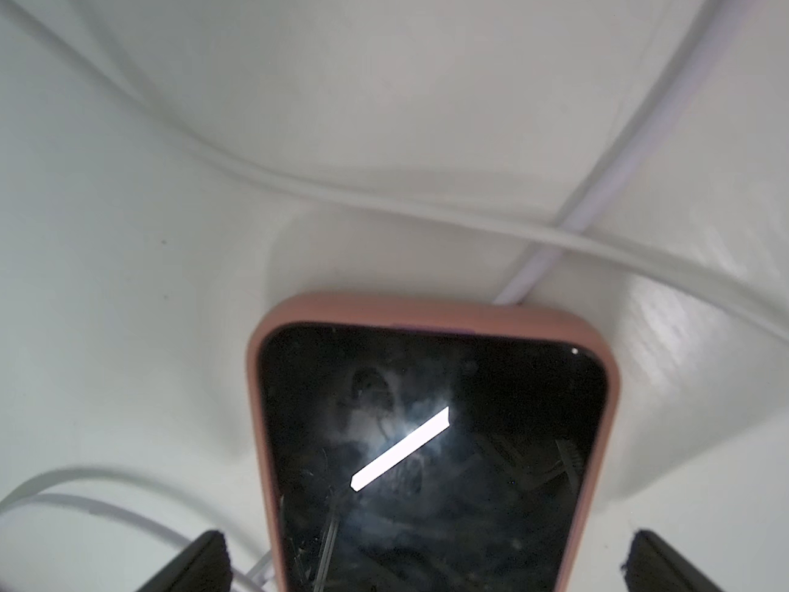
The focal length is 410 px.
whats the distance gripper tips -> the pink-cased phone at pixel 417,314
roughly 2.1 inches
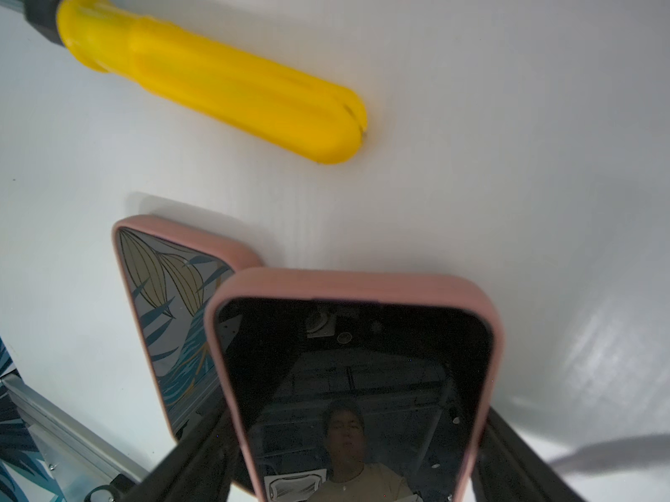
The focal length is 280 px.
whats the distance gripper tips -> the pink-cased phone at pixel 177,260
roughly 3.3 inches
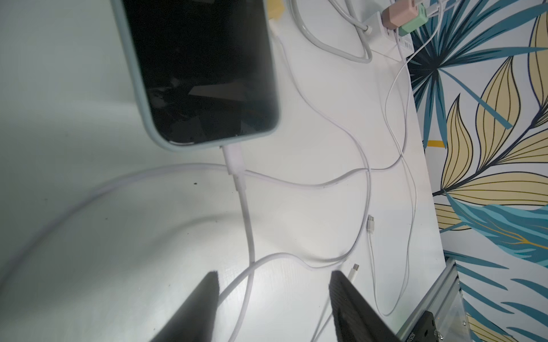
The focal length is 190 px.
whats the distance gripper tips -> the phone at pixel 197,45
roughly 4.3 inches
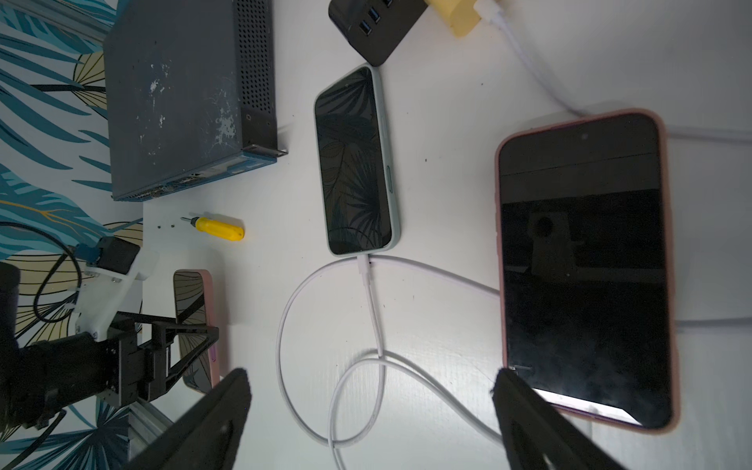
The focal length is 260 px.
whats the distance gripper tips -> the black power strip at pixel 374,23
roughly 8.5 inches
